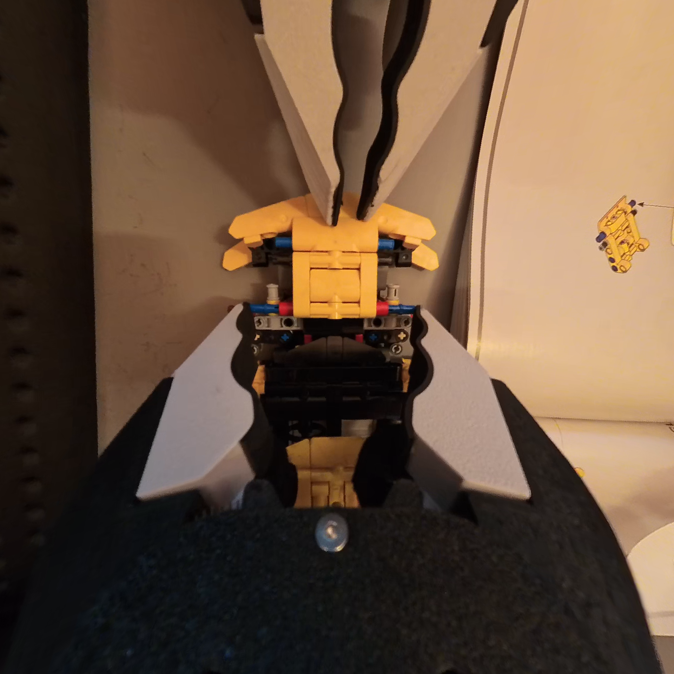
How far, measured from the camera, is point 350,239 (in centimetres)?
13.3

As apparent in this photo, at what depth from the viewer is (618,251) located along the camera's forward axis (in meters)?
0.162

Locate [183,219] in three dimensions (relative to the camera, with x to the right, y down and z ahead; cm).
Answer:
(-8.7, -6.7, 16.1)

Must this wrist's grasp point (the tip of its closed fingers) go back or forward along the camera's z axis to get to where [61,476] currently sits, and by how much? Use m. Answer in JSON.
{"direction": "forward", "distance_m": 0.030}

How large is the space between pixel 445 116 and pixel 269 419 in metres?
0.187

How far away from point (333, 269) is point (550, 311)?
0.417ft

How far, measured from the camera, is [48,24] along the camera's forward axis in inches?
4.93

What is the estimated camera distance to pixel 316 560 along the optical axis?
0.152 ft

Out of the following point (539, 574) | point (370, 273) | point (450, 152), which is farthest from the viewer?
point (450, 152)

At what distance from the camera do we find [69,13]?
129 millimetres

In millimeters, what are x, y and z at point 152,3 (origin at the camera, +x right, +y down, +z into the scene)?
(-88, -159, 135)

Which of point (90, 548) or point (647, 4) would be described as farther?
point (647, 4)

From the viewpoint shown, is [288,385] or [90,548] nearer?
[90,548]

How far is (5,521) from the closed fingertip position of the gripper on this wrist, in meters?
0.252

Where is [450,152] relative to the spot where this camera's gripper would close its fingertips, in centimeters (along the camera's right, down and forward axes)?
(6.4, -8.8, 0.5)

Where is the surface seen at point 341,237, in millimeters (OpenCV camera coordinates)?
(2, -47, 132)

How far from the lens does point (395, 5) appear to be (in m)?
0.105

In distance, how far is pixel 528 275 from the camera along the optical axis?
15.9 cm

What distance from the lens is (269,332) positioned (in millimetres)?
153

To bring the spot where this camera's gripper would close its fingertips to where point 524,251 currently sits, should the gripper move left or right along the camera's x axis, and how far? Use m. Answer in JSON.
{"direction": "right", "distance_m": 0.107}

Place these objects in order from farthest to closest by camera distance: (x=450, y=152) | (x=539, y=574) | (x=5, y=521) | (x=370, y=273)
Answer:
(x=5, y=521), (x=450, y=152), (x=370, y=273), (x=539, y=574)

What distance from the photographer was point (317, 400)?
14.6 cm

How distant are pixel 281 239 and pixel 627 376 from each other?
21.2 cm

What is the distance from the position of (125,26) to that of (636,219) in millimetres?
287

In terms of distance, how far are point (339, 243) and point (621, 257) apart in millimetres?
164

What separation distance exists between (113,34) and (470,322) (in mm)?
229
